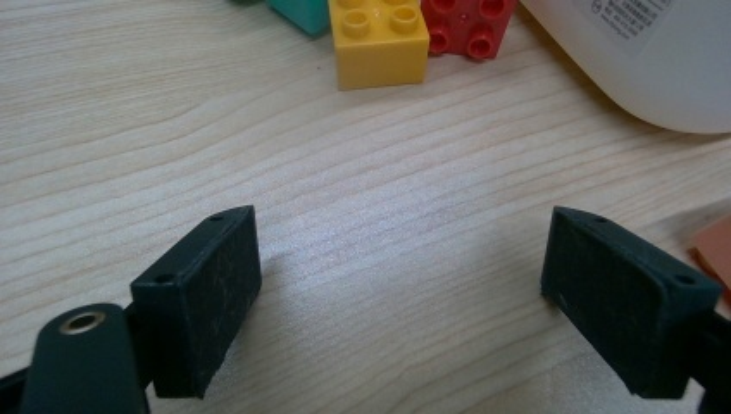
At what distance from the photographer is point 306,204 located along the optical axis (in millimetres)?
114

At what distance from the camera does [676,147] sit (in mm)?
125

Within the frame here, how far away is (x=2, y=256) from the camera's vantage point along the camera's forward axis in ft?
0.347

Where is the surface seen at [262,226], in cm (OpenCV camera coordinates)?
(-3.0, 0.6, 11.1)

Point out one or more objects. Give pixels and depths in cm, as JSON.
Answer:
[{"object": "red brick", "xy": [466, 26], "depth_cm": 13.5}, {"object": "yellow brick", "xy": [380, 38], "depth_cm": 12.2}]

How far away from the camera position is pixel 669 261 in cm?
6.2

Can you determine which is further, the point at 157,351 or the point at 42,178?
the point at 42,178

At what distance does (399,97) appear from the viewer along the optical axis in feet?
0.443

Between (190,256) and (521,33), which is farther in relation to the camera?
(521,33)

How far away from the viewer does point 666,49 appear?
0.100 meters

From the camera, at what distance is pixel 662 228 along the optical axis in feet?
0.362

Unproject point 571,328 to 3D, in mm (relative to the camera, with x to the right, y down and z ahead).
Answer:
(53, 31, 97)

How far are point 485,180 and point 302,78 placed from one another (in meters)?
0.076

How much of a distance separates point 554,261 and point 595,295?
14mm

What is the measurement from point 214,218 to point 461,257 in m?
0.066

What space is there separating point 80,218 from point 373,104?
0.326 ft

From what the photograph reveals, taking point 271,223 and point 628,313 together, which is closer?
point 628,313

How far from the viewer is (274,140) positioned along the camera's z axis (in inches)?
4.95
